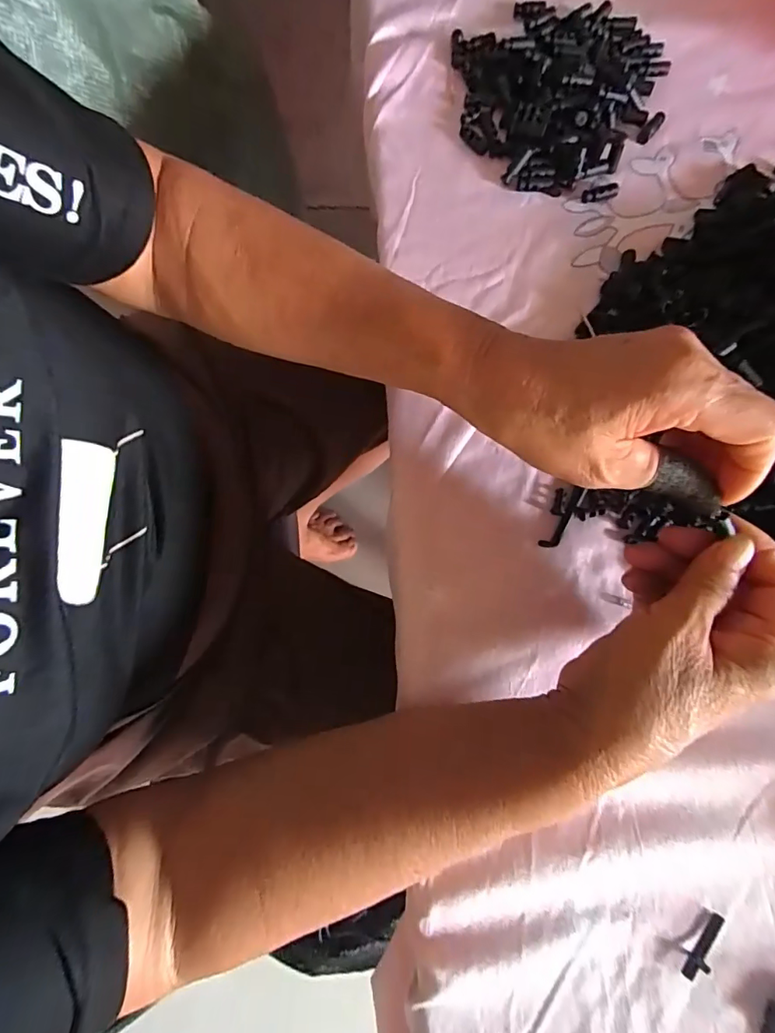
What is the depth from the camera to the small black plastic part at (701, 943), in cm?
25.4
